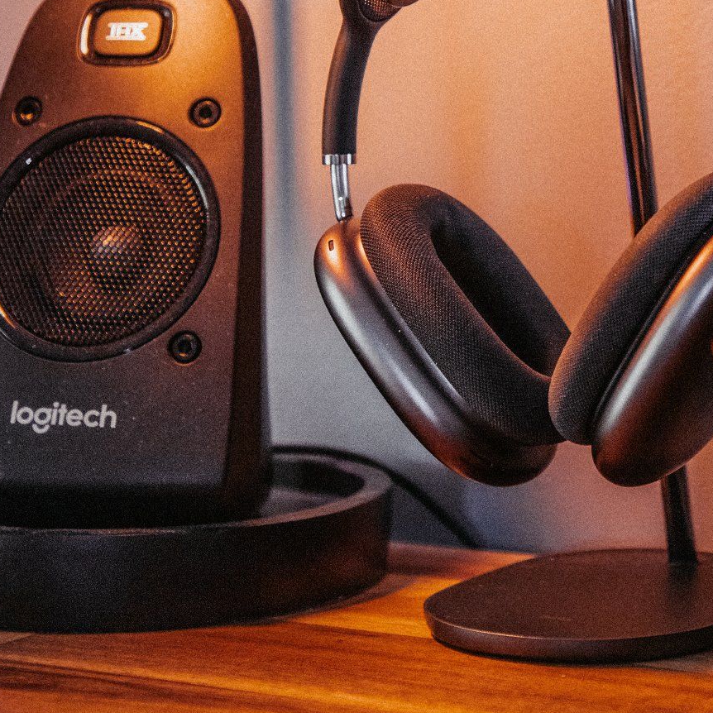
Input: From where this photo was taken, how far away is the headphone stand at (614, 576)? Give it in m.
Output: 0.799
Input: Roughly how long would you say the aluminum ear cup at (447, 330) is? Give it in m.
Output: 0.104
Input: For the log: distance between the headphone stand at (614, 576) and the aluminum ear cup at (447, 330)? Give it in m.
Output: 0.126
